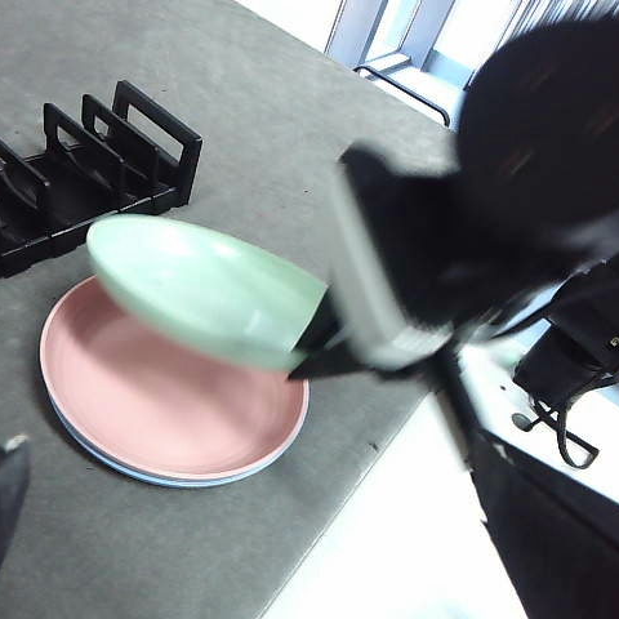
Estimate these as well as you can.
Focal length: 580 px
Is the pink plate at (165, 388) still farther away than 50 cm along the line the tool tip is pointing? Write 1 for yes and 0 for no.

0

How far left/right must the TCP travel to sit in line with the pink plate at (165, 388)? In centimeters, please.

left 6.7 cm

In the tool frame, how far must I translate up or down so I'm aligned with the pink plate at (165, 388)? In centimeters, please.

down 14.3 cm

